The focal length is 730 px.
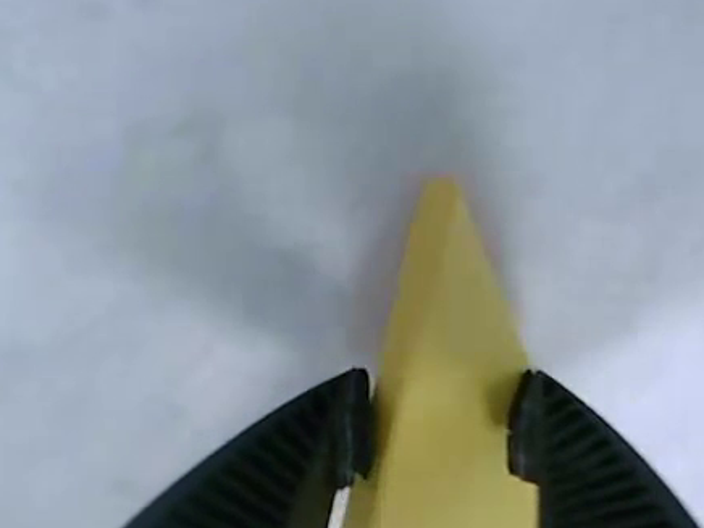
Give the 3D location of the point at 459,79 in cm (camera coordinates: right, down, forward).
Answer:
(1.7, -2.8, 11.2)

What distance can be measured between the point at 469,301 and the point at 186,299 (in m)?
0.051

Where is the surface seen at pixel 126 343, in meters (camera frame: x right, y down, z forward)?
(-0.041, 0.015, 0.139)

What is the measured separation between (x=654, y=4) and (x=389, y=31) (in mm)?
39

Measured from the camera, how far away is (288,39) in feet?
0.367

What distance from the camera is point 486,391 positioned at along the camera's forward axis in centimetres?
13.6

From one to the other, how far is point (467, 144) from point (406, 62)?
0.016 m

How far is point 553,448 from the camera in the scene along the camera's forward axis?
0.342 ft

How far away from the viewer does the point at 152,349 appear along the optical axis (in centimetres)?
13.9

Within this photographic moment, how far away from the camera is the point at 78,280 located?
0.436 ft

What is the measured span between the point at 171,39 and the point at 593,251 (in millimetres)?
76

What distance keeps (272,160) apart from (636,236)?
63 mm

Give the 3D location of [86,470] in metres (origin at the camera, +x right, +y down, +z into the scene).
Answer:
(-0.054, 0.042, 0.153)

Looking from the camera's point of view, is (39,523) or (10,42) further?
(39,523)

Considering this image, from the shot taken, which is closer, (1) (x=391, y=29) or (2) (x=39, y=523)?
(1) (x=391, y=29)

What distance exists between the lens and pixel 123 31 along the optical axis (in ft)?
0.371

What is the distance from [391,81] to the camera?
0.372ft

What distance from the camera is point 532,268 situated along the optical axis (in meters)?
0.126

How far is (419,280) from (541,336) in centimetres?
2.7

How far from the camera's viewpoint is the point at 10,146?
12.2 centimetres

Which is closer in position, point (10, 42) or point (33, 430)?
point (10, 42)
